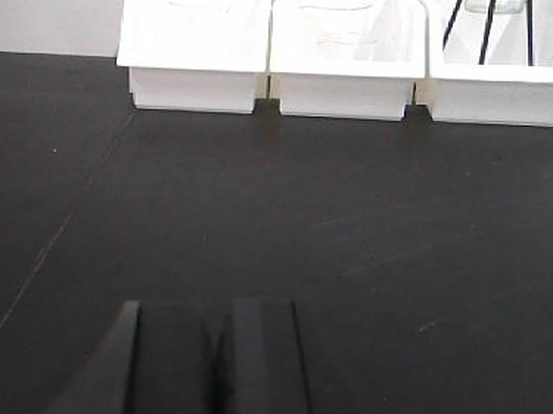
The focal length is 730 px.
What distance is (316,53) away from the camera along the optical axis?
84.9 centimetres

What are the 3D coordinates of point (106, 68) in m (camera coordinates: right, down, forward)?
(-0.218, -0.179, 0.920)

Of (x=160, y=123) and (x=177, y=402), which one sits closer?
(x=177, y=402)

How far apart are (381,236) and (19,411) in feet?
0.945

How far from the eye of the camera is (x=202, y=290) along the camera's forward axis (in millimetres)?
477

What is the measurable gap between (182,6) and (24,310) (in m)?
0.525

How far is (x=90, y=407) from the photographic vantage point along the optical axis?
8.8 cm

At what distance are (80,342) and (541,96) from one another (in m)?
0.535

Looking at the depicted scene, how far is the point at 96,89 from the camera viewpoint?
2.758ft

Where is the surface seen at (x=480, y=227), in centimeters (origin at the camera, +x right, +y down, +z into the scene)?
(15.3, 1.5, 57.1)

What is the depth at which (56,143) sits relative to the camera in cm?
68.6

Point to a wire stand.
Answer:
(485,34)

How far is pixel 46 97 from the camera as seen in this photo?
0.806 m

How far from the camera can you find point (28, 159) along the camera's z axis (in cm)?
65.1

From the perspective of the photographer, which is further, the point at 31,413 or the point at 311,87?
the point at 311,87

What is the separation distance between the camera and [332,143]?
2.328 ft

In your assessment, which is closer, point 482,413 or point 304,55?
point 482,413

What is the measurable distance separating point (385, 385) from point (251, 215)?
0.676ft
